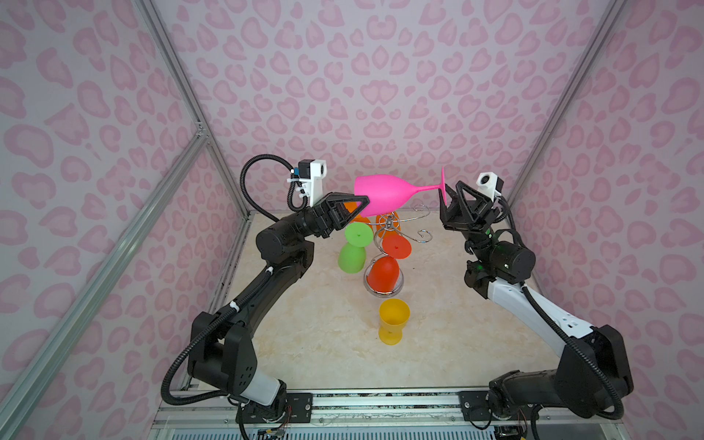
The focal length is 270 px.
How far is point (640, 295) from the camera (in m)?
0.69
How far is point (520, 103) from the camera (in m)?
0.91
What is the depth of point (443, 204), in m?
0.56
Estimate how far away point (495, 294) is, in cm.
57.5
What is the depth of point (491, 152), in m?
1.05
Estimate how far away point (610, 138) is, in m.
0.77
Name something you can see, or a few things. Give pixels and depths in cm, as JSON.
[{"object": "yellow plastic wine glass", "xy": [393, 314], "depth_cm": 82.2}, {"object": "green plastic wine glass", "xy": [358, 235], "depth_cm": 71.3}]
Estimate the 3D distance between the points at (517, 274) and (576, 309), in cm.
57.2
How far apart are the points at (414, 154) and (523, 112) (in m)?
0.38
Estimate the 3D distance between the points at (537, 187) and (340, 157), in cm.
77.8
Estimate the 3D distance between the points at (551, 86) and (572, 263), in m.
0.57
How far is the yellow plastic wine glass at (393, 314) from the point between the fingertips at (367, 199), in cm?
43.7
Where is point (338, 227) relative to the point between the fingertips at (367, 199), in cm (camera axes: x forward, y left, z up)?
1.9, 5.7, -5.4
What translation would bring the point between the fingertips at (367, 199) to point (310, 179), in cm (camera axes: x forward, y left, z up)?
-0.8, 10.7, 3.6
